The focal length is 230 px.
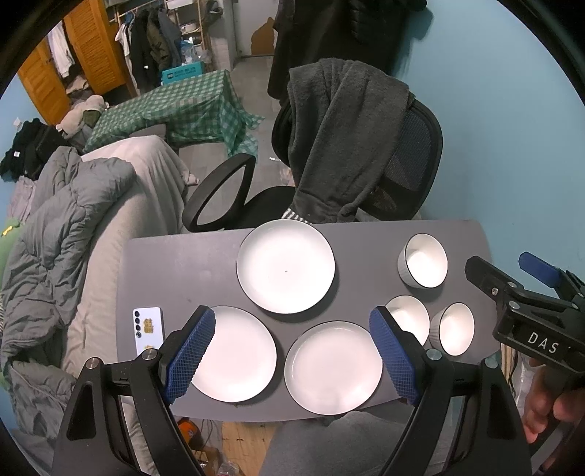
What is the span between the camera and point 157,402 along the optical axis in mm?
47

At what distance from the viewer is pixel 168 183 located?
102.8 centimetres

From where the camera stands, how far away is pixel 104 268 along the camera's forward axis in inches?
18.20

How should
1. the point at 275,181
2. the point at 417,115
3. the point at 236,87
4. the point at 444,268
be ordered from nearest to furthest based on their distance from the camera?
1. the point at 417,115
2. the point at 444,268
3. the point at 275,181
4. the point at 236,87

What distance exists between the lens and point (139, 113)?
3.467 ft

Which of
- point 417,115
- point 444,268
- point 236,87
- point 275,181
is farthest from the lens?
point 236,87

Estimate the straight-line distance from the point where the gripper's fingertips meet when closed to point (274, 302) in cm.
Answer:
27.1

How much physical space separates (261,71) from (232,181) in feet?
4.91

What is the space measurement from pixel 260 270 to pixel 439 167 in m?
0.57

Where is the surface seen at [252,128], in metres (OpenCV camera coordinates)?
(-0.286, -0.852, 1.449)

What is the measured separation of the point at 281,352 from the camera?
1.222 ft

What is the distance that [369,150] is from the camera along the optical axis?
434 millimetres

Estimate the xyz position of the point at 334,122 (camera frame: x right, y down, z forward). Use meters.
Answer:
(0.091, -0.261, 0.418)

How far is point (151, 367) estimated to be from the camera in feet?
0.20

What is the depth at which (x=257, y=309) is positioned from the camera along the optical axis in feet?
1.31

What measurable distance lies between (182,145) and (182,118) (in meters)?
0.24

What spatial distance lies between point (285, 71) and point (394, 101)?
2.193 feet

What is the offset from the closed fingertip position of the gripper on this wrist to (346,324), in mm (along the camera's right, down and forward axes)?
(98, 105, 249)

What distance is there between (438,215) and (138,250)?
805 millimetres

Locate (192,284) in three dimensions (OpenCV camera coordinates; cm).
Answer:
(-19.5, 7.5, 41.0)

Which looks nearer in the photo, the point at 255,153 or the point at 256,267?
the point at 256,267

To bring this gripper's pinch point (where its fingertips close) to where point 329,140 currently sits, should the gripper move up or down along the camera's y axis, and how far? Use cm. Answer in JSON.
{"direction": "up", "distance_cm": 27.0}

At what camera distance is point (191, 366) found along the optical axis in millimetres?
80

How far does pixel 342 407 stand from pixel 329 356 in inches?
4.34

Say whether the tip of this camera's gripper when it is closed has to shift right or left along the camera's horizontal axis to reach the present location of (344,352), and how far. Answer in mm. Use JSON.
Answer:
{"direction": "right", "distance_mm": 97}

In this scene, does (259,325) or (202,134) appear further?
(202,134)
